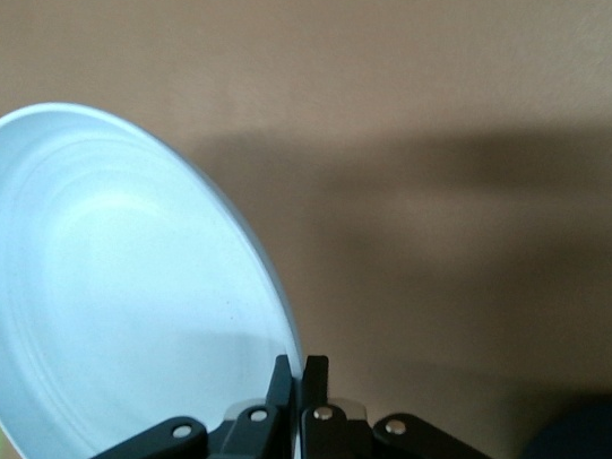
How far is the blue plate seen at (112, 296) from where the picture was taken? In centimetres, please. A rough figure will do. roughly 21cm
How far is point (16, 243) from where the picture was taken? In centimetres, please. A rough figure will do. roughly 22cm
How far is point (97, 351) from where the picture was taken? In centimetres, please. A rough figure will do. roughly 22cm
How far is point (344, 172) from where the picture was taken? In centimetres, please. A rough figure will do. roughly 26cm
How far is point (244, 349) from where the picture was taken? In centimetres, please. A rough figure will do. roughly 18cm
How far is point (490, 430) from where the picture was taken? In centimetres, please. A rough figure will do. roughly 25cm
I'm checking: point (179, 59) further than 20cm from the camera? yes
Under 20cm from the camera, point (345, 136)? no
